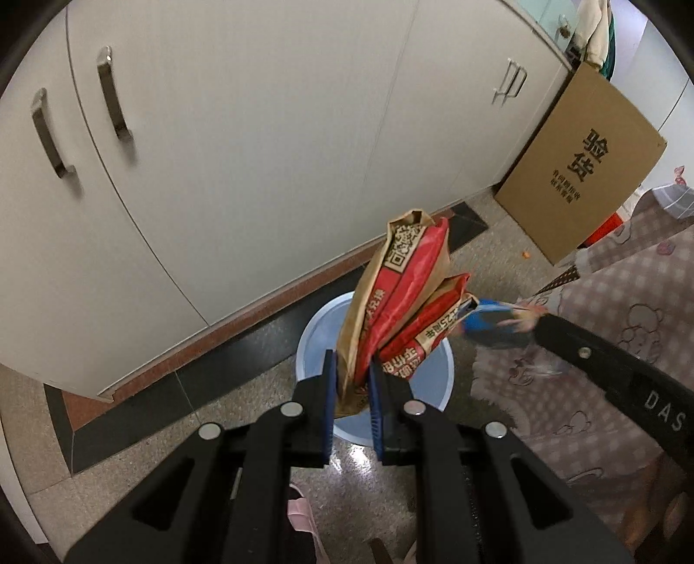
If you measured from the camera, would the spot at pixel (x=289, y=189) or the spot at pixel (x=426, y=363) be closer?
Answer:
spot at pixel (x=289, y=189)
How far is the spot at pixel (x=424, y=372) from me, looking through this camera (millimeters)? Leave out the unit.
Answer:
463
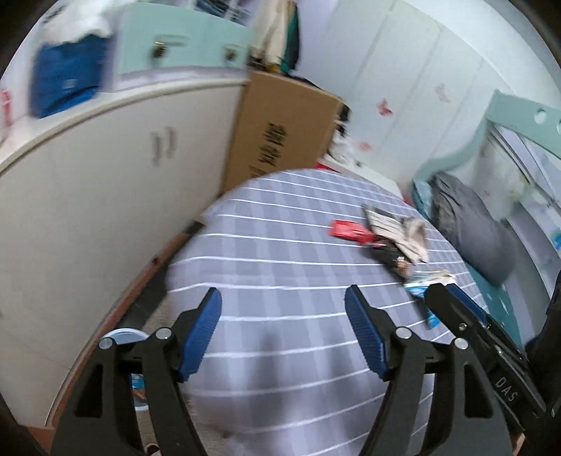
If you measured from the camera, would the spot at pixel (x=329, y=295) or the spot at pixel (x=244, y=94) be closer?
Answer:
spot at pixel (x=329, y=295)
How far is the spot at pixel (x=307, y=208) from me, looking through this camera (millimeters)? Leave out the unit.
Answer:
333
